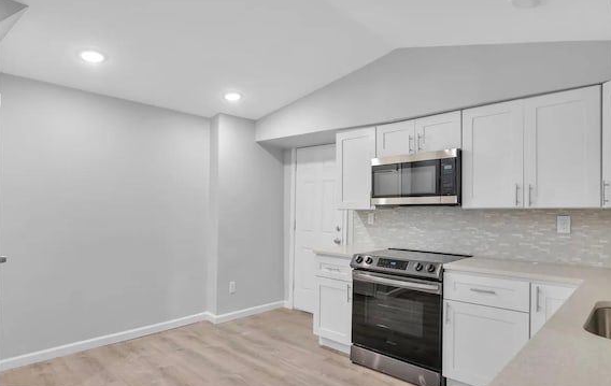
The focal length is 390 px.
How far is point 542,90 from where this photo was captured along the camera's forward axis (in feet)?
8.50

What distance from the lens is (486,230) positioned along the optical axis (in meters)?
3.14

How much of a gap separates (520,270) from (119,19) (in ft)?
9.96

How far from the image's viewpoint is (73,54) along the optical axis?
2.93 m

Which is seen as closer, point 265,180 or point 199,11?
point 199,11

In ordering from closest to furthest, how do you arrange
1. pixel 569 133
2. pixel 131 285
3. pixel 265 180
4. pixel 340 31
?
1. pixel 569 133
2. pixel 340 31
3. pixel 131 285
4. pixel 265 180

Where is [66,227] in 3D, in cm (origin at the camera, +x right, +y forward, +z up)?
(-205, 338, -30)

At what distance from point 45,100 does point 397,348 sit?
136 inches

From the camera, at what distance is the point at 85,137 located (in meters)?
3.51

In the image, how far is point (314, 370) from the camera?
121 inches

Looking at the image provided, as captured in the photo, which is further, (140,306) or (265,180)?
(265,180)

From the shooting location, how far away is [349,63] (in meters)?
3.47

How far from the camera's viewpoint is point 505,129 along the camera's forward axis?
278 centimetres

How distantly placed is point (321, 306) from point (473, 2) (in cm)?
260

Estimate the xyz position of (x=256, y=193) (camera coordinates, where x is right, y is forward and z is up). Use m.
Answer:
(-0.58, 4.66, 0.00)

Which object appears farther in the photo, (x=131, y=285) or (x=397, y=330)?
(x=131, y=285)

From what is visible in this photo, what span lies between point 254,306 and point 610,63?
3.93 meters

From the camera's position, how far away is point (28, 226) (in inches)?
125

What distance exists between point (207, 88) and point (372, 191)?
6.00 feet

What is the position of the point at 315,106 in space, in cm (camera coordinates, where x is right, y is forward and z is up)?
(10, 393, 86)

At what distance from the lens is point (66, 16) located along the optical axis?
98.3 inches

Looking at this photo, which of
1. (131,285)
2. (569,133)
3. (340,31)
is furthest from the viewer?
(131,285)

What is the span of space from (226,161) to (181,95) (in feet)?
2.86
